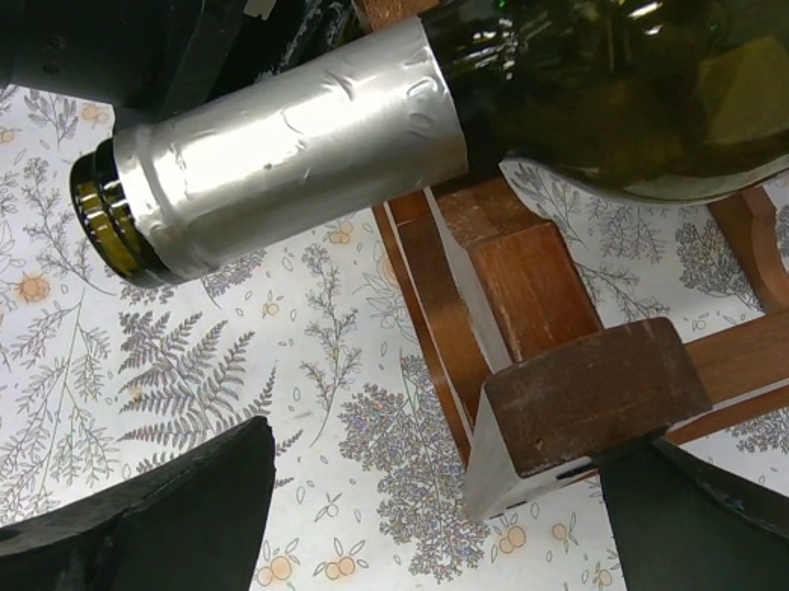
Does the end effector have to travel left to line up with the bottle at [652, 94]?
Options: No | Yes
No
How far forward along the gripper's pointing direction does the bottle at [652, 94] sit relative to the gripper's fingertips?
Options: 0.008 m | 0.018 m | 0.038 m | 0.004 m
0.018 m
